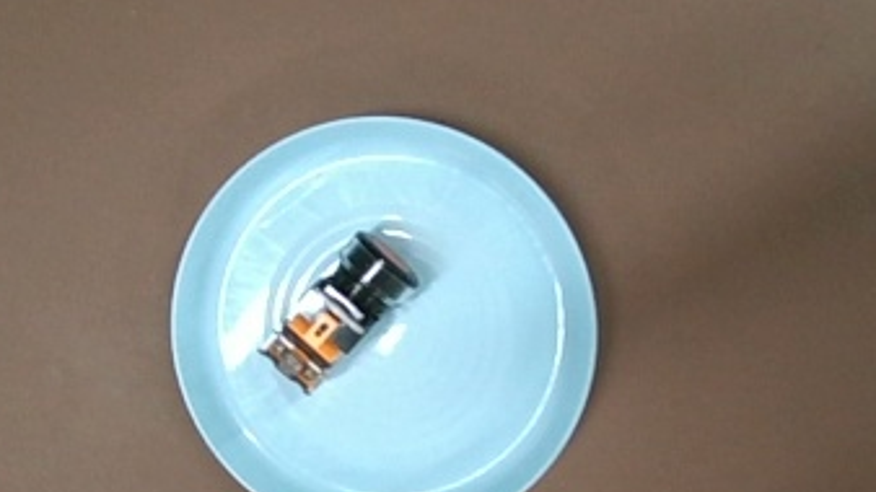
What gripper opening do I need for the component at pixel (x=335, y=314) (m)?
0.030 m.
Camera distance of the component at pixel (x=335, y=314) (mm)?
412 mm.
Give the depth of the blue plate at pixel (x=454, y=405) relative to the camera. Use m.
0.450 m.
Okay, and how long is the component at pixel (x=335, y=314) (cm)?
6.8 cm.
